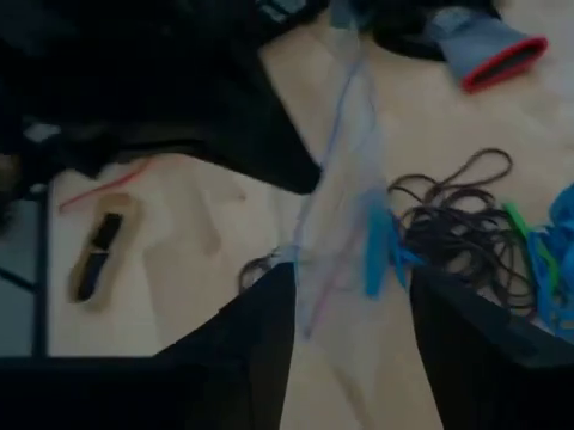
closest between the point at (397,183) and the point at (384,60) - The point at (397,183).
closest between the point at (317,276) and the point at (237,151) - The point at (237,151).
